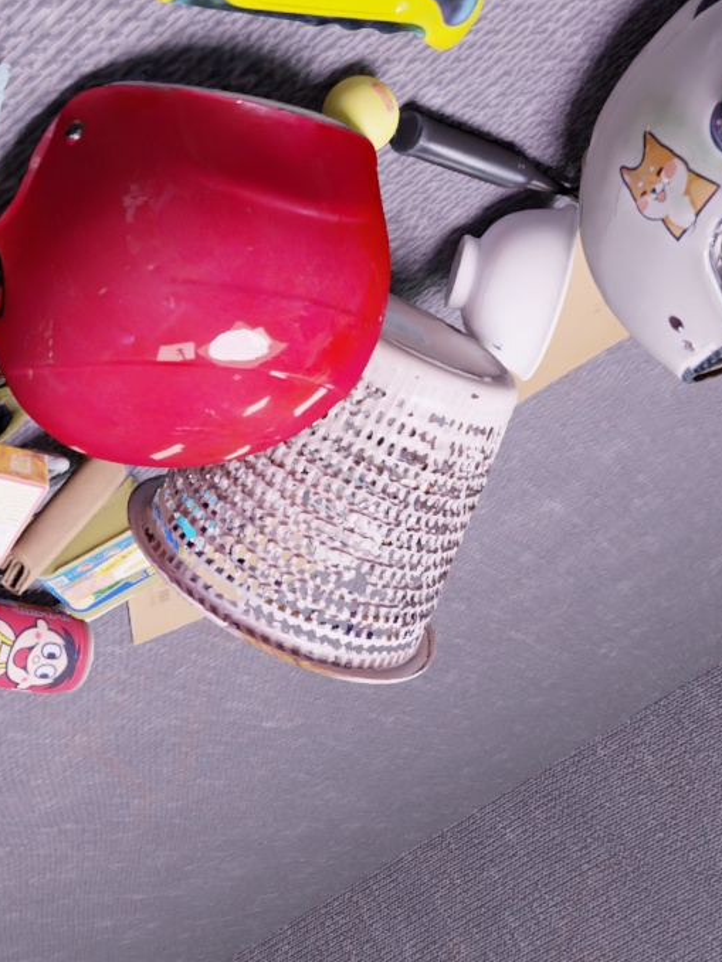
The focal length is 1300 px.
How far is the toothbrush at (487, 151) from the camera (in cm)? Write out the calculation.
Edges: (395, 131), (570, 190)
Physical span across the line of sight ≈ 11.3 cm
Span in the image = √((570 - 395)² + (190 - 131)²) = 185 px
Distance = focal length × physical span / span in the image = 1300 × 11.3 / 185 = 79.4 cm
